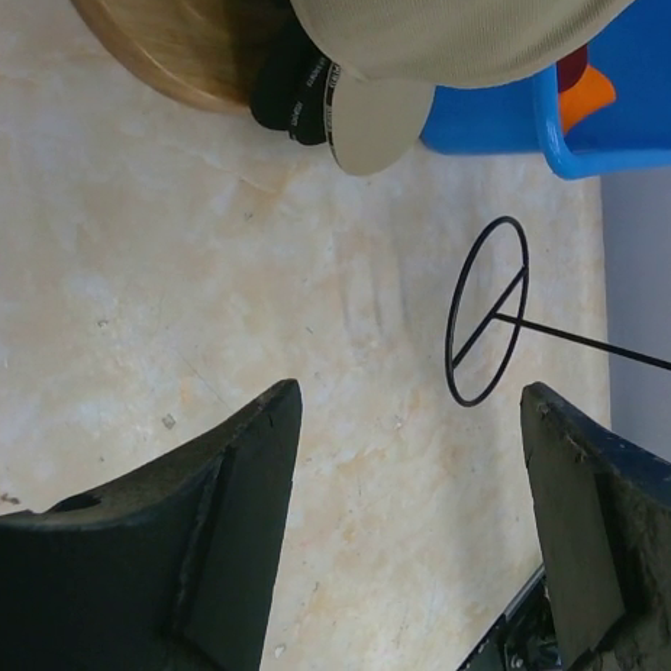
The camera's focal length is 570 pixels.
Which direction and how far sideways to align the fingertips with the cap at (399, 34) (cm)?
0.5 cm left to line up with the cap at (399, 34).
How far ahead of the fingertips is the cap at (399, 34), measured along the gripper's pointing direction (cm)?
About 10.0 cm along the axis.
